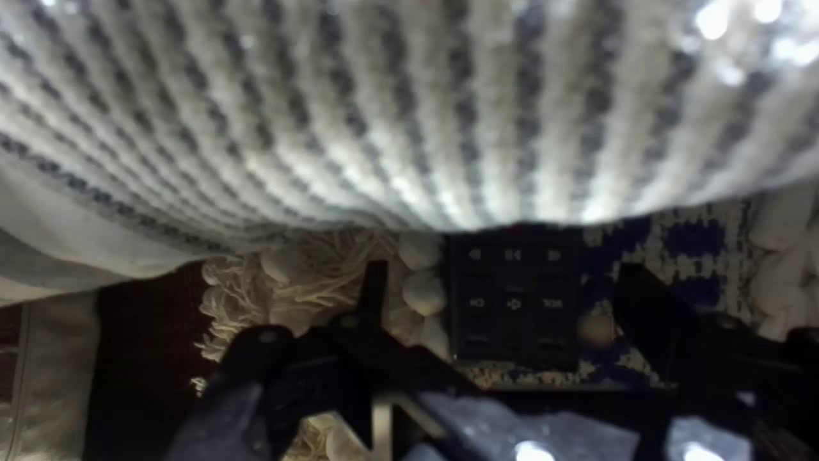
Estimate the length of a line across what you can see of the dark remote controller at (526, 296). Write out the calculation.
Physical span ≈ 4.7 cm
Endpoints: (448, 295), (577, 298)
Span in the image = √((577 − 448)² + (298 − 295)²) = 129 px
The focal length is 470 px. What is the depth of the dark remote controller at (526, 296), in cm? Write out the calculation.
Depth = focal length × physical span ÷ span in the image = 470 × 4.7 ÷ 129 = 17.1 cm
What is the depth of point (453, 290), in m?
0.174
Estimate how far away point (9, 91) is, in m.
0.069
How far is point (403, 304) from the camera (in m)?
0.181
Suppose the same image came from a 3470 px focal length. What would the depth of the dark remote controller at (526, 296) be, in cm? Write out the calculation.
Depth = focal length × physical span ÷ span in the image = 3470 × 4.7 ÷ 129 = 126.4 cm
